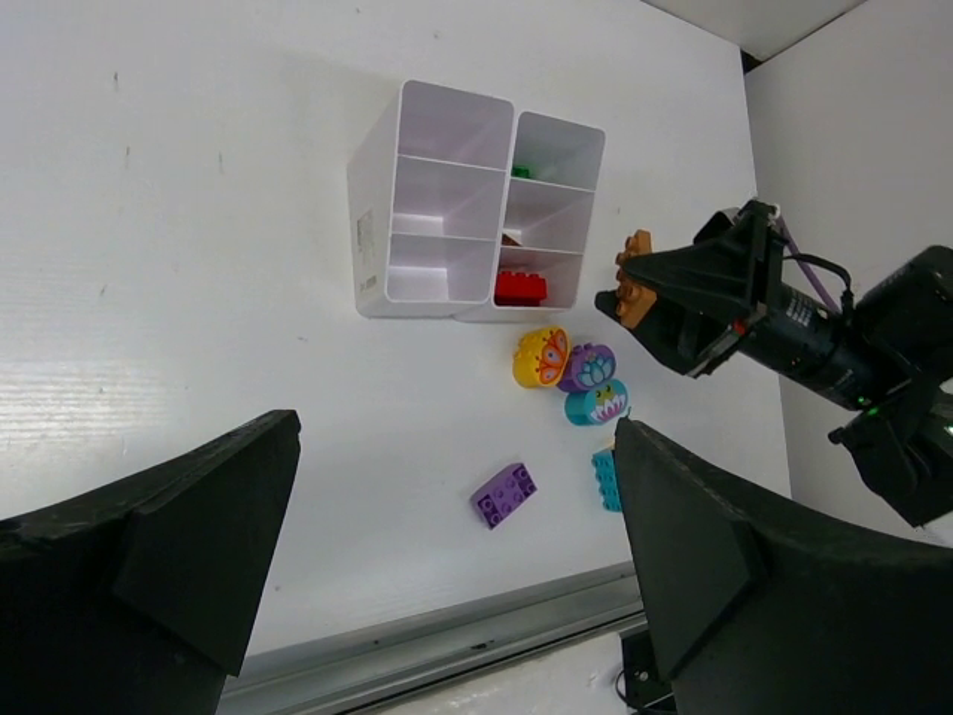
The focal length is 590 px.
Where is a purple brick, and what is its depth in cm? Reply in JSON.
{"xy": [511, 487], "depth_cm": 54.5}
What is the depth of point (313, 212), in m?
0.49
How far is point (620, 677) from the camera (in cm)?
60.4
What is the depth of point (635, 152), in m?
0.72
